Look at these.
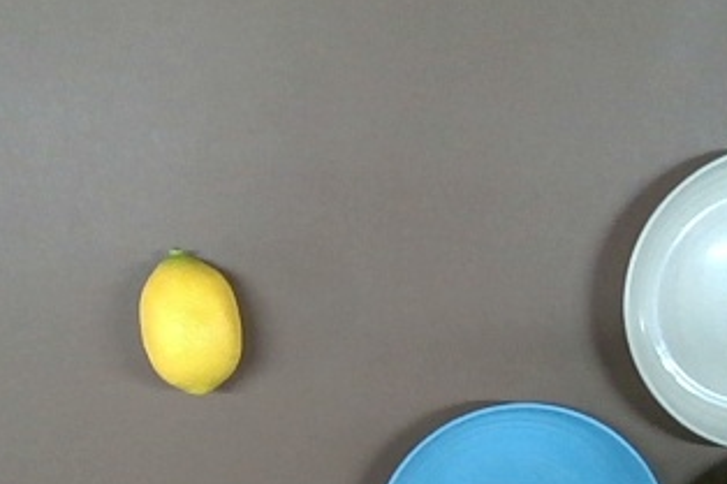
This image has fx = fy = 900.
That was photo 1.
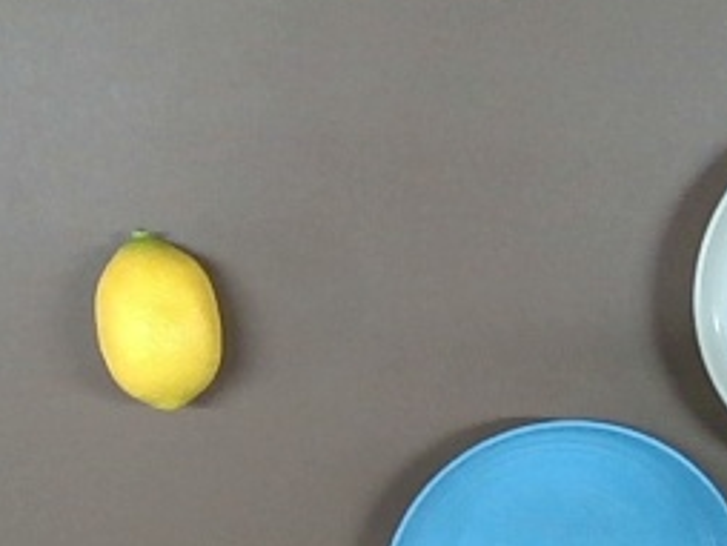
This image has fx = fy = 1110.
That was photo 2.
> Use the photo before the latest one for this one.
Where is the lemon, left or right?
left
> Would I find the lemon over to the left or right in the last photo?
left
